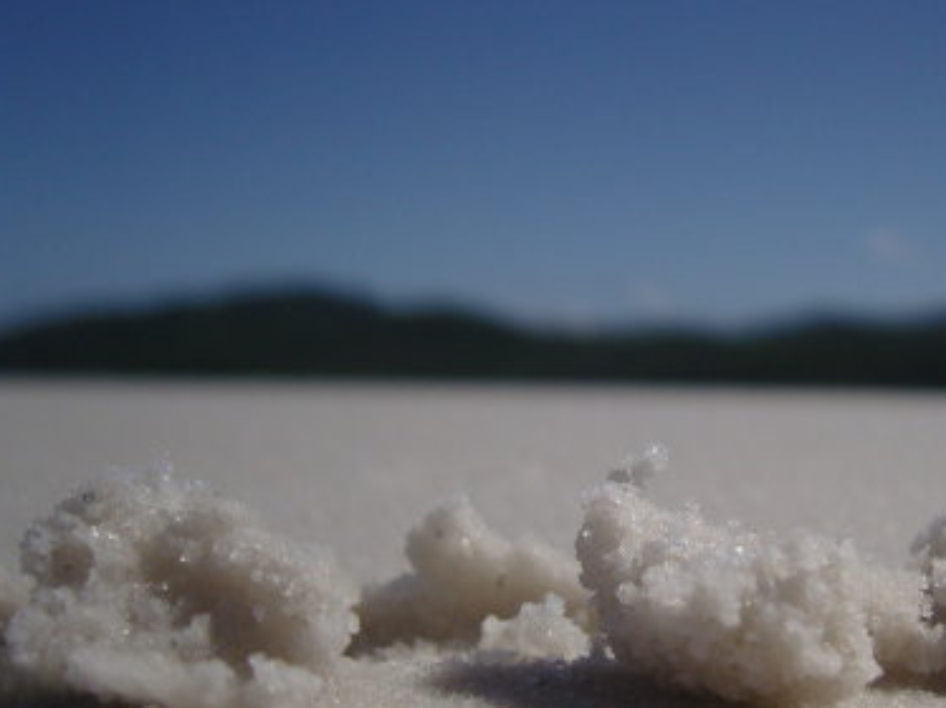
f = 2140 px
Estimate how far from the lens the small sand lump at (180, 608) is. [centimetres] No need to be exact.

12 cm.

